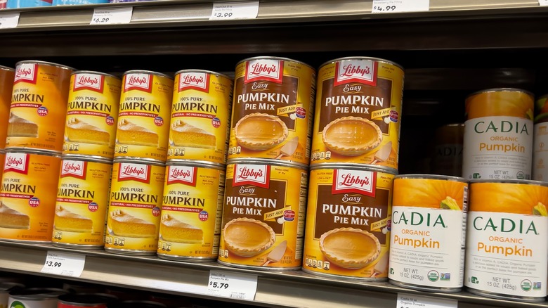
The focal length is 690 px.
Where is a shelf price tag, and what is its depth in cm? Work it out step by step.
Position in the image: (232, 285)
Opposite edges: (208, 282), (256, 287)
Span in the image = √((256 - 208)² + (287 - 282)²) = 48 px
True span ≈ 5.4 cm
Distance from the camera = focal length · true span / span in the image = 690 · 5.4 / 48 = 77.6 cm
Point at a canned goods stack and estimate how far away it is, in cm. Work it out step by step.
Position in the image: (353, 169)
Opposite edges: (345, 276), (362, 57)
Span in the image = √((362 - 345)² + (276 - 57)²) = 220 px
True span ≈ 24.6 cm
Distance from the camera = focal length · true span / span in the image = 690 · 24.6 / 220 = 77.2 cm
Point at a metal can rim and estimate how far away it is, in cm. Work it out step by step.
Position in the image: (362, 58)
Opposite edges: (322, 63), (402, 66)
Span in the image = √((402 - 322)² + (66 - 63)²) = 80 px
True span ≈ 9.1 cm
Distance from the camera = focal length · true span / span in the image = 690 · 9.1 / 80 = 78.5 cm
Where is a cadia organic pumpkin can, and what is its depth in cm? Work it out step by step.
Position in the image: (428, 232)
Opposite edges: (426, 290), (431, 176)
Span in the image = √((431 - 426)² + (290 - 176)²) = 114 px
True span ≈ 11.8 cm
Distance from the camera = focal length · true span / span in the image = 690 · 11.8 / 114 = 71.4 cm
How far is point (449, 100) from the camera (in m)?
1.005
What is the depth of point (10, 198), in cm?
88.7
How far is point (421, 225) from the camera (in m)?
0.719
